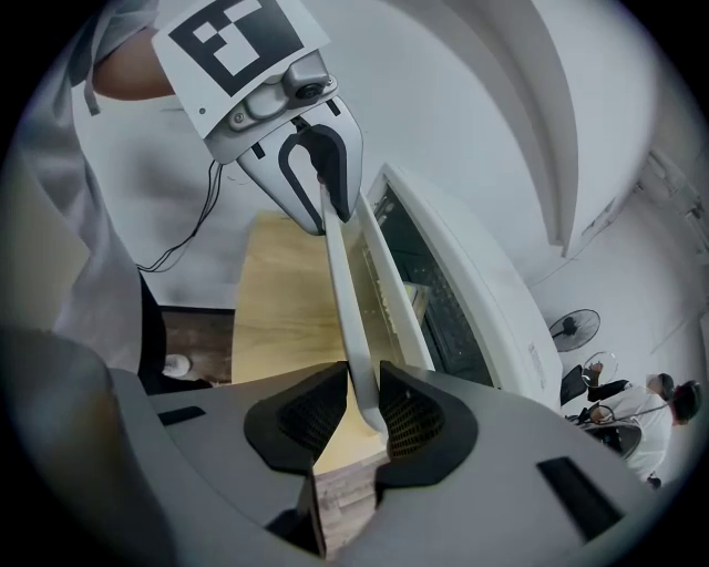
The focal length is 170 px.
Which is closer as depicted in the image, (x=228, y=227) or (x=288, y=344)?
(x=288, y=344)

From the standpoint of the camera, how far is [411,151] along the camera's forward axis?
38.6cm

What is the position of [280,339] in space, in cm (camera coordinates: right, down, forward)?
(-14.4, 10.5, 28.2)

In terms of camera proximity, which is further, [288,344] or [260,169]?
[288,344]

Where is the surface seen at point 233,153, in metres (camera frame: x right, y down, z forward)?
(-0.086, -0.088, 0.081)

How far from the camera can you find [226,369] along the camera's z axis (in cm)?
79.9

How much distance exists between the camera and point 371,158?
1.280ft

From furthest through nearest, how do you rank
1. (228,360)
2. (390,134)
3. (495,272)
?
(228,360) > (390,134) > (495,272)

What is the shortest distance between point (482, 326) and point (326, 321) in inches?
11.19

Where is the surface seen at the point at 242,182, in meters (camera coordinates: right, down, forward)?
(-0.312, -0.266, 0.353)

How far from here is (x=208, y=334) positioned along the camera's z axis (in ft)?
2.753

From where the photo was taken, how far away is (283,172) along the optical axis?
0.110 metres

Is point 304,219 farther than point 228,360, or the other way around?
point 228,360

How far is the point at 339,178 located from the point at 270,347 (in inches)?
11.14

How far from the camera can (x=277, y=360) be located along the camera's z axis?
259 millimetres

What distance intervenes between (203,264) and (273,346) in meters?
0.582

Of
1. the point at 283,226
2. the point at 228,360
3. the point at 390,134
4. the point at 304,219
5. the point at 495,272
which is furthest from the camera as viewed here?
the point at 228,360

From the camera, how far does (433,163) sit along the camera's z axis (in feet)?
1.394

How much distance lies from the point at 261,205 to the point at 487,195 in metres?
0.861

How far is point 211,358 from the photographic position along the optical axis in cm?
78.5

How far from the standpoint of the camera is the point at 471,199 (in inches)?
22.70

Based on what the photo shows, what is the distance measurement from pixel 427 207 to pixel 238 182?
18.53 inches

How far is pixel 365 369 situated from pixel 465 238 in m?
0.187
